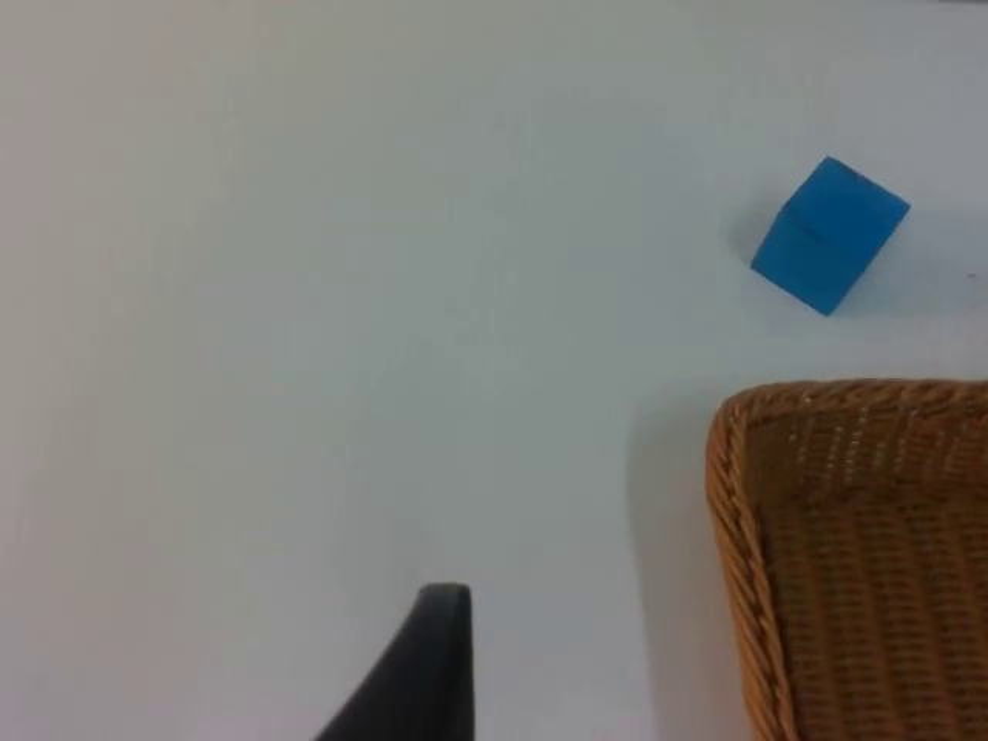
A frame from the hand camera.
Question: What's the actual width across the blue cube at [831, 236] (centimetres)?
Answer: I'd estimate 5.0 centimetres.

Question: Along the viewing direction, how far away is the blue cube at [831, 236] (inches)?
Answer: Roughly 18.2 inches.

